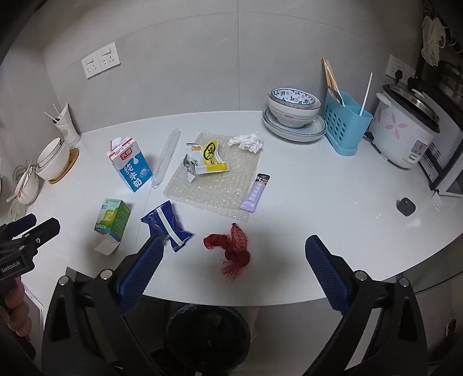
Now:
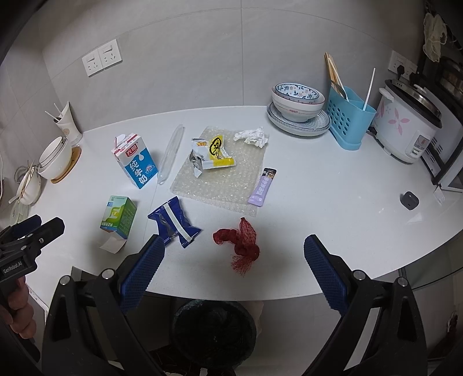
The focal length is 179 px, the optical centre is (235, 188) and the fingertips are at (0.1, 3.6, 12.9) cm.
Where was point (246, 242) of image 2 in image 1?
[237, 248]
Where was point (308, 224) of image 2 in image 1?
[300, 230]
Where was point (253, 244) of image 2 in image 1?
[244, 250]
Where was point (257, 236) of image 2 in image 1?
[248, 241]
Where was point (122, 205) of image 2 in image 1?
[116, 208]
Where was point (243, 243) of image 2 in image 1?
[233, 249]
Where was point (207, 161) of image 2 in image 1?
[201, 166]
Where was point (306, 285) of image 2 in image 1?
[300, 291]
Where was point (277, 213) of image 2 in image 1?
[270, 219]
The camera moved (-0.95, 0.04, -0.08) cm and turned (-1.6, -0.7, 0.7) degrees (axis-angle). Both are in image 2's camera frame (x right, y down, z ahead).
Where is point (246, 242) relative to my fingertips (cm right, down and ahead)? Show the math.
In image 1: (237, 248)
Lens distortion: small
Without the rotation = (237, 248) rotated by (1.6, 0.7, -0.7) degrees = (240, 242)
Parallax in x = 240 - 246 = -6 px, too small to triangulate
Depth by eye ≈ 27.5 cm
Right of the camera ≈ 1.7 cm
Down from the camera ≈ 8.6 cm
From the fingertips = (right, down, depth) - fingertips = (1.7, 8.6, 27.5) - (0.1, 3.6, 12.9) = (1.6, 5.0, 14.6) cm
Would the fingertips close on that exact spot? no
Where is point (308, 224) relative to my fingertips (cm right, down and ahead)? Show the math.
In image 1: (300, 230)
Lens distortion: small
Without the rotation = (300, 230) rotated by (1.6, 0.7, -0.7) degrees = (303, 224)
Parallax in x = 303 - 308 = -5 px, too small to triangulate
Depth by eye ≈ 30.4 cm
Right of the camera ≈ 13.3 cm
Down from the camera ≈ 6.6 cm
From the fingertips = (right, down, depth) - fingertips = (13.3, 6.6, 30.4) - (0.1, 3.6, 12.9) = (13.2, 3.0, 17.5) cm
Would the fingertips close on that exact spot? no
